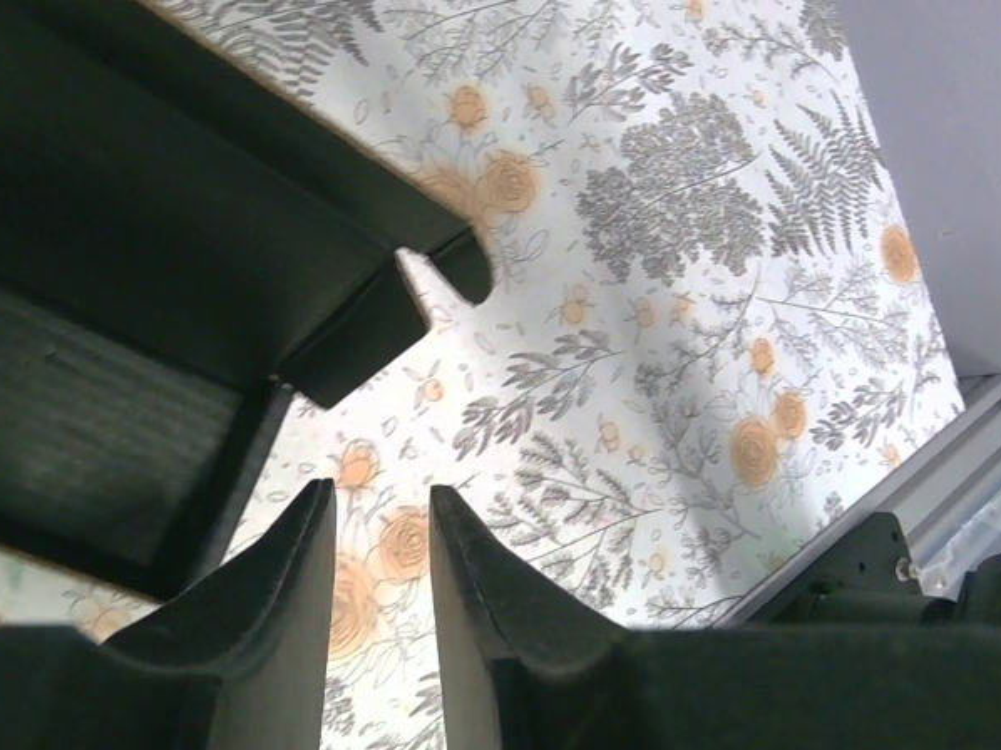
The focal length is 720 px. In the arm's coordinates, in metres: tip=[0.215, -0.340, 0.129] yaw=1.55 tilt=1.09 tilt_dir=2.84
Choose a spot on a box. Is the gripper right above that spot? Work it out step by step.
Box: pixel (109, 272)
Where the gripper would land: (244, 505)
Error right in the picture ~ -0.046 m
Error up in the picture ~ 0.069 m
Picture right, in the arm's axes = (cos(yaw), sin(yaw)) = (cos(1.55), sin(1.55)) = (0.021, 1.000)
Picture up, in the arm's axes = (-sin(yaw), cos(yaw)) = (-1.000, 0.021)
Move = error right * picture right + error up * picture up = -0.046 * (0.021, 1.000) + 0.069 * (-1.000, 0.021) = (-0.070, -0.045) m
Goal = tip + move = (0.215, -0.340) + (-0.070, -0.045) = (0.145, -0.385) m
Distance to move = sqrt((-0.070)**2 + (-0.045)**2) = 0.083 m
Lined up (within 0.02 m)? 0.083 >= 0.02, so no
